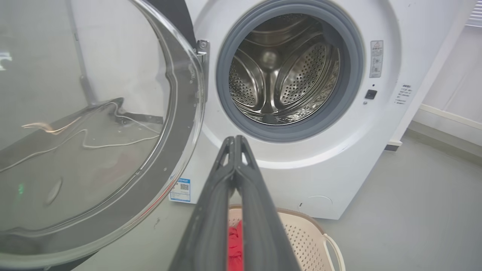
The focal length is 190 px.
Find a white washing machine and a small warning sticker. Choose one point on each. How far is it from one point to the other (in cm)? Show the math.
White washing machine: pixel (300, 72), depth ≈ 79.6 cm
Small warning sticker: pixel (375, 43), depth ≈ 39.1 cm
Gap across the image ≈ 6.8 cm
Depth gap = 79.6 - 39.1 = 40.5 cm
Distance = sqrt(gap across the image^2 + depth gap^2) = sqrt(6.8^2 + 40.5^2) = 41.1 cm
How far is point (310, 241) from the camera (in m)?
0.51
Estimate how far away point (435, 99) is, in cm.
144.9
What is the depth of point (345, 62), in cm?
42.9
